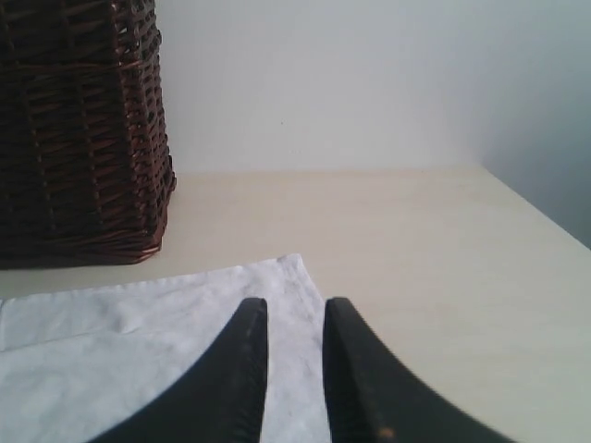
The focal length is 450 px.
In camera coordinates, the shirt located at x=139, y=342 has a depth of 15.0 inches.
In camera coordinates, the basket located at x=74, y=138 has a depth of 16.1 inches.
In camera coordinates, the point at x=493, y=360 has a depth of 15.2 inches.
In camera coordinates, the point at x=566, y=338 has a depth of 16.2 inches.
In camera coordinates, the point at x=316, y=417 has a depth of 13.0 inches.
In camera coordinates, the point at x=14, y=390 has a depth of 13.1 inches.
